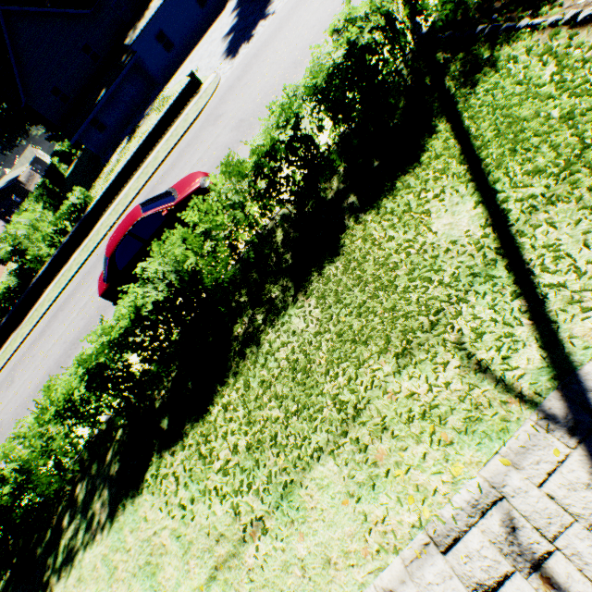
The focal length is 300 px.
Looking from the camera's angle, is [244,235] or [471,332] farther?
[244,235]

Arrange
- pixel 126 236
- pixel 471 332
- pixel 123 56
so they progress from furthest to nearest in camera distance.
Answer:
pixel 123 56 → pixel 126 236 → pixel 471 332

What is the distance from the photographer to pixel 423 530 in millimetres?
3070

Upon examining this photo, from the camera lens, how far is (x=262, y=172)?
17.4 ft

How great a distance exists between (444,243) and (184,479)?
5875mm

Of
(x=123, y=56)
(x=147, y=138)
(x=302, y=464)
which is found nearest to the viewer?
(x=302, y=464)

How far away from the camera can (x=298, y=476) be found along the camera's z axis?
4.09 metres

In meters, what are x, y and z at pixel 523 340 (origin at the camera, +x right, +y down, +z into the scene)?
(2.51, 0.50, 3.28)

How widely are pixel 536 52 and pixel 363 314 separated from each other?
5121 mm

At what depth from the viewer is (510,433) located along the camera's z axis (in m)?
3.01

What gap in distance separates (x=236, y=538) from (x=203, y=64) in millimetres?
26583

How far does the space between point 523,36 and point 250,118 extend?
851 cm

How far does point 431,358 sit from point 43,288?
23.3m

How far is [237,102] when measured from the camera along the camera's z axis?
12797mm

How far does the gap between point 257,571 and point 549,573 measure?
3234 mm

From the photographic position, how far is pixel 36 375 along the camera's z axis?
1270 centimetres

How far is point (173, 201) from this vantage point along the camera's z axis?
8.48 m

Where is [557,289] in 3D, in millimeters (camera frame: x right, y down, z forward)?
(2876, -66, 3258)

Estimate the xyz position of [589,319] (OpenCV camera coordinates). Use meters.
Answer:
(3.01, 0.24, 3.03)

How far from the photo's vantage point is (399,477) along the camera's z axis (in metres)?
3.40

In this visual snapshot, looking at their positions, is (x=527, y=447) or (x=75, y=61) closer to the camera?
(x=527, y=447)

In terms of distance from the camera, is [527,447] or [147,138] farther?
[147,138]

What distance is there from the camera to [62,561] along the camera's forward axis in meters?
6.27
